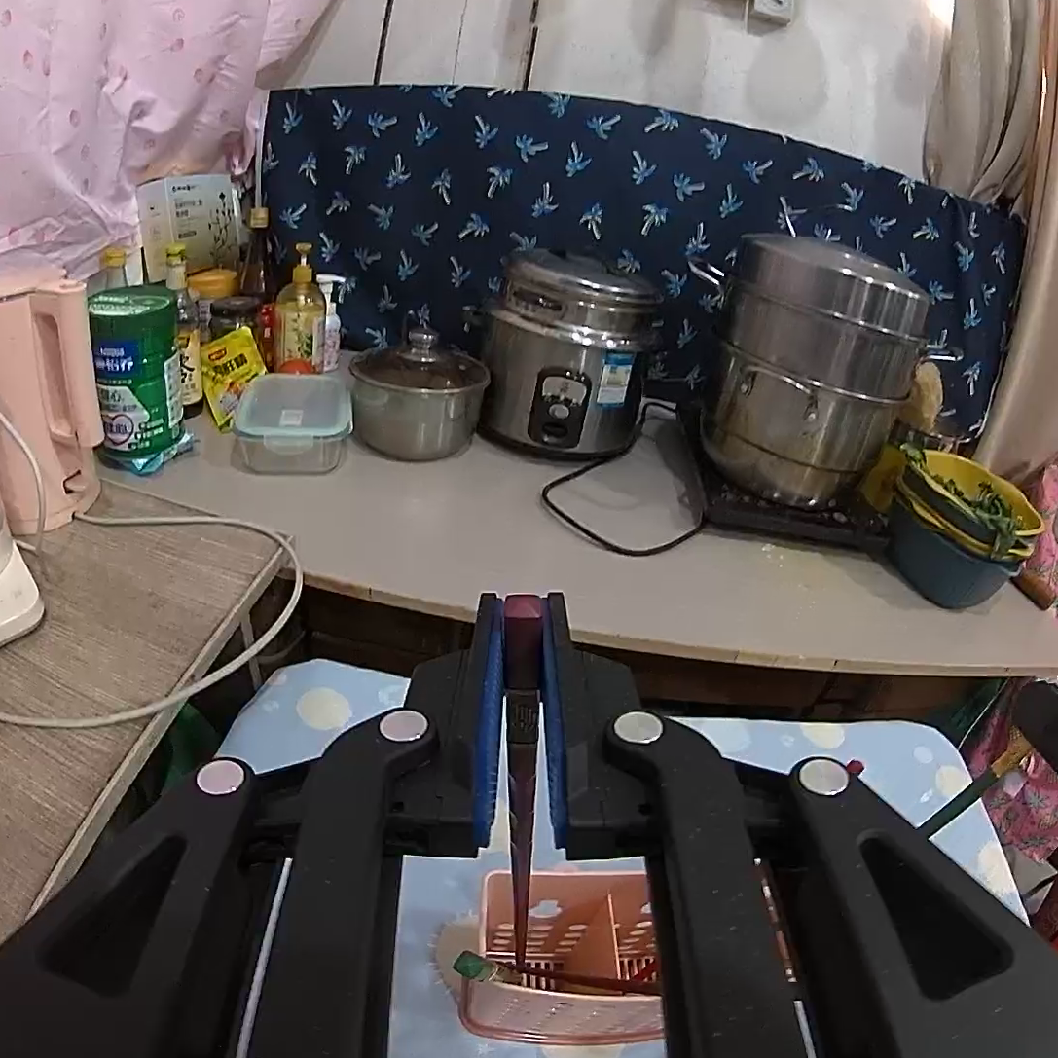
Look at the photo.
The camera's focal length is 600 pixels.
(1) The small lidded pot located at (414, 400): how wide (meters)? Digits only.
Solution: 0.177
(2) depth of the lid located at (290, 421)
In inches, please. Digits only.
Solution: 26.6
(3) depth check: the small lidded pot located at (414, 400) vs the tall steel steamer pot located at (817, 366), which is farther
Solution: small lidded pot
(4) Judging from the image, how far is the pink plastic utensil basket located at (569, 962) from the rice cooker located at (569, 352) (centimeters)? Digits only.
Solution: 65.5
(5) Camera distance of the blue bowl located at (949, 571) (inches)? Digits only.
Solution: 23.9
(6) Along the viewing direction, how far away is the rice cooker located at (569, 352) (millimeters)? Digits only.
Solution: 752
